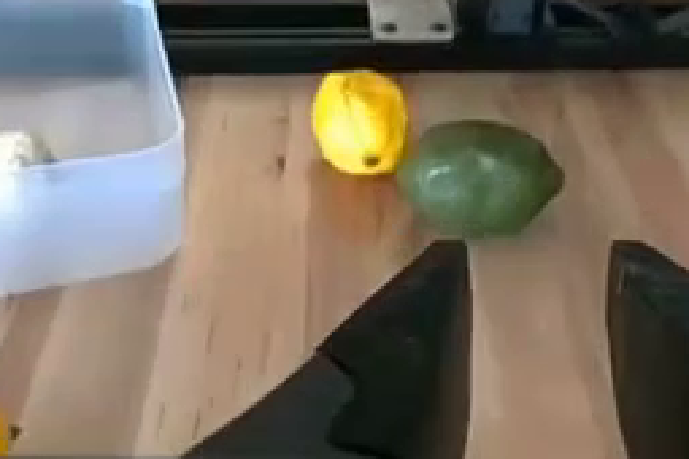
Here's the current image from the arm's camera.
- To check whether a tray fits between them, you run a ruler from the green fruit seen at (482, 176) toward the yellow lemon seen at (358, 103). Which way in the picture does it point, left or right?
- left
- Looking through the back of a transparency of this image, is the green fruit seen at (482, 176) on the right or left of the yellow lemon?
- left
